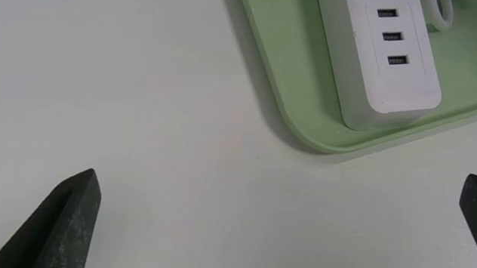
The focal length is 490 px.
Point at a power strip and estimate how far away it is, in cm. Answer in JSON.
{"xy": [382, 60], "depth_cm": 26.5}
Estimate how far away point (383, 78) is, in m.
0.26
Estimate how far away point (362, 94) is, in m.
0.26
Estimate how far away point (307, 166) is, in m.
0.28
